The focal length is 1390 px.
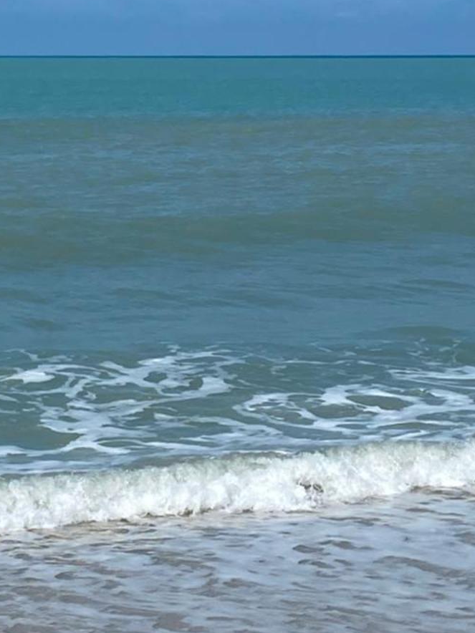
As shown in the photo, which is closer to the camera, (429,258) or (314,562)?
(314,562)

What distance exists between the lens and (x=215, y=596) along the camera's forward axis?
6.48 metres

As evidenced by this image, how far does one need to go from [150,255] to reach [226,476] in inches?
375

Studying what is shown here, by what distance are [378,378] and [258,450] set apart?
92.9 inches

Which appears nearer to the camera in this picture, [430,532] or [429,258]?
[430,532]

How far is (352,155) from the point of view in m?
35.3

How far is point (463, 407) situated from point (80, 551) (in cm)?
391

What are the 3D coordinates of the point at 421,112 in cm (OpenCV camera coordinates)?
(834, -927, 6250)

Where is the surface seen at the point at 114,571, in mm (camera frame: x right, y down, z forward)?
(-604, 1247, 6864)

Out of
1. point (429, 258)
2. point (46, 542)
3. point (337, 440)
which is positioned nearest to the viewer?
point (46, 542)

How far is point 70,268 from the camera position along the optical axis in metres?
16.7

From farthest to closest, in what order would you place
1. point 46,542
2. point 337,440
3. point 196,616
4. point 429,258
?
point 429,258, point 337,440, point 46,542, point 196,616

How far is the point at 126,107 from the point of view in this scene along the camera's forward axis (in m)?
66.3

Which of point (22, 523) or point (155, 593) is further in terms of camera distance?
point (22, 523)

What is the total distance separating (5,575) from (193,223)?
13.9 meters

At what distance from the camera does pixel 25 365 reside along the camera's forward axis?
11.5 metres

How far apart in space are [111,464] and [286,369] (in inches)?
114

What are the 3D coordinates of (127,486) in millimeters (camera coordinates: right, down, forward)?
(-634, 980, 8073)

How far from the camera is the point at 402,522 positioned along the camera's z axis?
7.71m

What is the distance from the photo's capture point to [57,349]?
1218 centimetres

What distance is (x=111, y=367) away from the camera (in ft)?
37.4

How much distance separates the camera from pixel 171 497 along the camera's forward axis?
8.05 metres

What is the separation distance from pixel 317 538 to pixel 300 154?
2887cm
